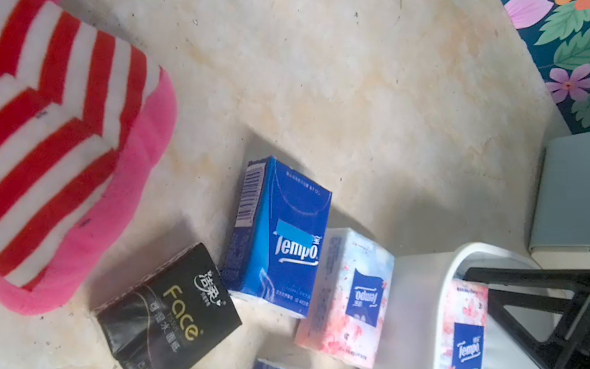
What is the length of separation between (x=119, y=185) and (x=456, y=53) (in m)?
0.38

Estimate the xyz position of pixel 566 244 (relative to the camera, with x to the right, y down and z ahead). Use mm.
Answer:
(273, 61, 453)

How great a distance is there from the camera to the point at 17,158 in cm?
10.0

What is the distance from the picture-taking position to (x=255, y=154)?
24.8cm

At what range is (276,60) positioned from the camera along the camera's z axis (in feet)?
0.88

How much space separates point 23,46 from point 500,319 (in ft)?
0.96

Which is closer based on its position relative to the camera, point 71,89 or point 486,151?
point 71,89

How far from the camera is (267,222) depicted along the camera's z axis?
21.1 centimetres

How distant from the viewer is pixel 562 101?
0.61 m

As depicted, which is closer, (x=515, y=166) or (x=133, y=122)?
(x=133, y=122)

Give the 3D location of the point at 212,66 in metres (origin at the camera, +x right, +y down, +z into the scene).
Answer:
(-0.050, -0.064, 0.234)

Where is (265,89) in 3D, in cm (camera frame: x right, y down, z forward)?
(-2.1, -5.6, 25.9)

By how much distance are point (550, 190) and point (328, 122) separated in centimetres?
33.2

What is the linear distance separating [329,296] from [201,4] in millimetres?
180

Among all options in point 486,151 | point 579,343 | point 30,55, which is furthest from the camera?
point 486,151

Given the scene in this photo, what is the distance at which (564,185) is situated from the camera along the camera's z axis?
0.49m

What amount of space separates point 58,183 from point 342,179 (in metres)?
0.22

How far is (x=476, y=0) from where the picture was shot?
0.46m

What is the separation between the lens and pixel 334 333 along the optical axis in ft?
0.77

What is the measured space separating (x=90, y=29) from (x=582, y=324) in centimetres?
26.6

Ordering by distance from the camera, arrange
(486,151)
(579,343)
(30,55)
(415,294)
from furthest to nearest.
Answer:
(486,151)
(415,294)
(579,343)
(30,55)

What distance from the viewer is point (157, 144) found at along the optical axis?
14.1 cm

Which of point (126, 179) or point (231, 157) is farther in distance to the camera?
point (231, 157)
